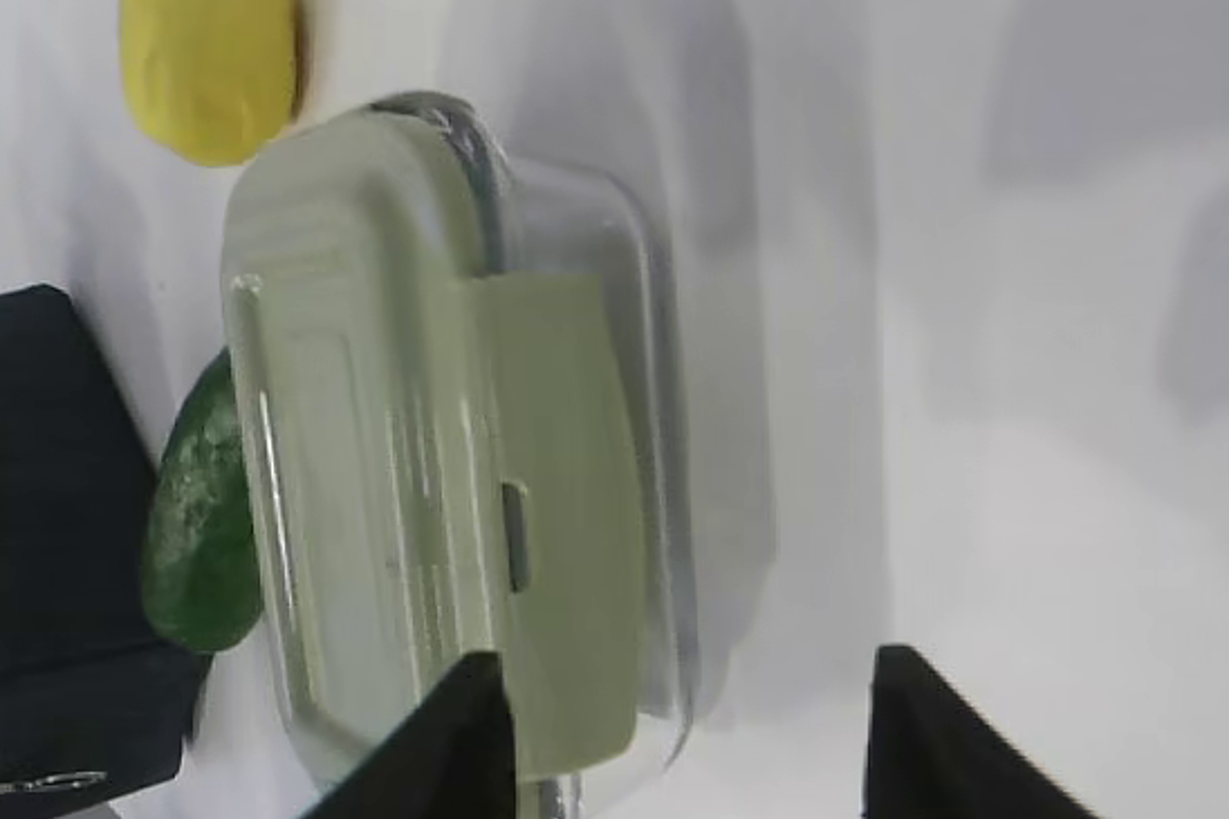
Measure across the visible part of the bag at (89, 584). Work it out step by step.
Real span ≈ 21.9 cm
Opposite edges: (89, 333), (89, 808)
Apparent span = 808 − 333 = 475 px
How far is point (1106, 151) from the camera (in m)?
0.144
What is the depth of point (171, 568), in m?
0.366
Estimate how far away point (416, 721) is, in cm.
9.9
